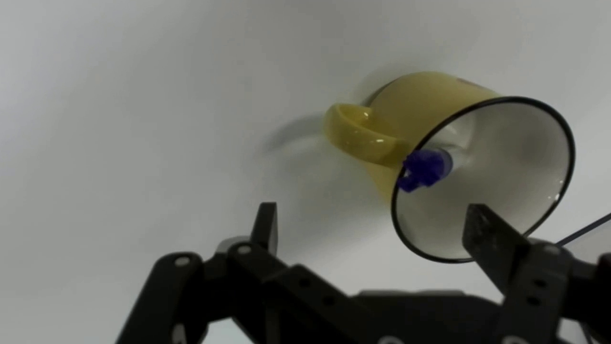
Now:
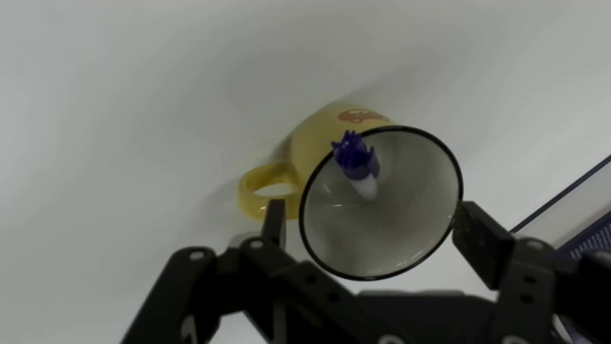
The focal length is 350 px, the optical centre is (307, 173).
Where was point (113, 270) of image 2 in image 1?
[172, 239]
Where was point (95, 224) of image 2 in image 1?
[160, 194]
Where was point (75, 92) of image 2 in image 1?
[158, 57]
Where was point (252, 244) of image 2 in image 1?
on the gripper
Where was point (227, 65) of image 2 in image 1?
[315, 41]
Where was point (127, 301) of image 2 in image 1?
hidden
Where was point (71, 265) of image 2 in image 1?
[132, 232]
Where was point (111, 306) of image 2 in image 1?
hidden
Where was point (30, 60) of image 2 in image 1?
[117, 19]
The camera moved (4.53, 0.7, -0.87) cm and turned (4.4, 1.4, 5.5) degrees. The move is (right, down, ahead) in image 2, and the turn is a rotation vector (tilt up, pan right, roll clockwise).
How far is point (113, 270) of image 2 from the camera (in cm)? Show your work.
Same point in image 1: (172, 239)
Lens distortion: small
Without the rotation = (172, 239) rotated by (-4.4, -1.4, -5.5) degrees = (168, 282)
Shift in x = 168 - 113 = 55 px
Pixels from centre = 168 - 307 = -139 px
Depth = (focal length × move right - pixels from centre × move ahead) / shift = (350 × 4.53 - (-139) × (-0.87)) / 55 = (1585.5 - 120.93) / 55 = 1464.57 / 55 = 26.6 cm
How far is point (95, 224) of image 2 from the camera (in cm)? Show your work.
Same point in image 1: (160, 194)
Lens distortion: small
Without the rotation = (160, 194) rotated by (-4.4, -1.4, -5.5) degrees = (152, 236)
Shift in x = 152 - 95 = 57 px
Pixels from centre = 152 - 307 = -155 px
Depth = (focal length × move right - pixels from centre × move ahead) / shift = (350 × 4.53 - (-155) × (-0.87)) / 57 = (1585.5 - 134.85) / 57 = 1450.65 / 57 = 25.5 cm
